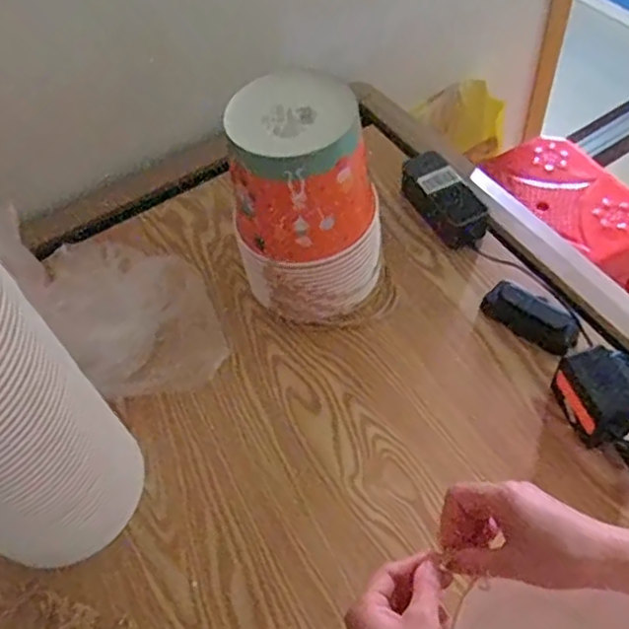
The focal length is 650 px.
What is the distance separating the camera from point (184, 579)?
0.608m

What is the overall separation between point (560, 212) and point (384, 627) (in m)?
0.820

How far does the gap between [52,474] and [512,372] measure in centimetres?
46.9

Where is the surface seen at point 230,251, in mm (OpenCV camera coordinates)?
(-108, -80, 830)

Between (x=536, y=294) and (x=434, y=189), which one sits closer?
(x=536, y=294)

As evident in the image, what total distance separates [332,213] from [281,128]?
95 millimetres

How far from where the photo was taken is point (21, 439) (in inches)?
19.81

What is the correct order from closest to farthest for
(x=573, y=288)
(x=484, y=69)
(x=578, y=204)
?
(x=573, y=288) < (x=578, y=204) < (x=484, y=69)

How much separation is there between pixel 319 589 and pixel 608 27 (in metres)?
2.234

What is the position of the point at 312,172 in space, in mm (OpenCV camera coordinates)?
(-2, -133, 603)

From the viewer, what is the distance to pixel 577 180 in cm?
106.7

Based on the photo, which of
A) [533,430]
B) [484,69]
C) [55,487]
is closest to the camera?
[55,487]

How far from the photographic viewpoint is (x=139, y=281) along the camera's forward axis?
0.717 metres

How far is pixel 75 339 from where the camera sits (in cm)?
68.0

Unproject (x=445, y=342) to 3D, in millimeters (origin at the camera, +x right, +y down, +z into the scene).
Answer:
(148, 32, 730)

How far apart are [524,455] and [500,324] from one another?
0.502 ft

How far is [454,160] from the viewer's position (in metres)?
0.916

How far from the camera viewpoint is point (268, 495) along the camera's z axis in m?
0.649

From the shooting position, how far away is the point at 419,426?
67.8 cm

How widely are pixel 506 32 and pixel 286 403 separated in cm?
101.3

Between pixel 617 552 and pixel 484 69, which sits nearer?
pixel 617 552

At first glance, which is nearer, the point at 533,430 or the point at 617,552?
the point at 617,552

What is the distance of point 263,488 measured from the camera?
25.75 inches
